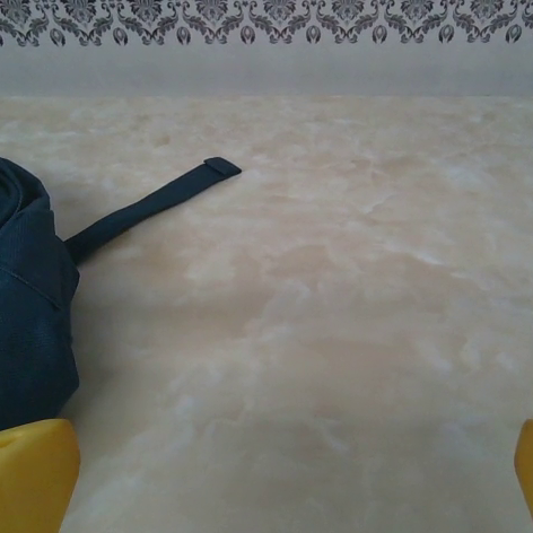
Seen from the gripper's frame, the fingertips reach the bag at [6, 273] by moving 4.2 inches to the left, 0.1 inches up and 3.1 inches forward.
